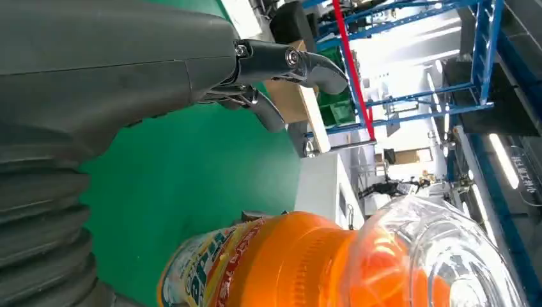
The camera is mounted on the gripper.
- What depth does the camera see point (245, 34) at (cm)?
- 76.8 cm.
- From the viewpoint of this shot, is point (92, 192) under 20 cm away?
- No.
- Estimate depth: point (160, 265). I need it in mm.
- 398 mm.
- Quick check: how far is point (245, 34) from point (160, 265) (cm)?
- 63.0 cm.
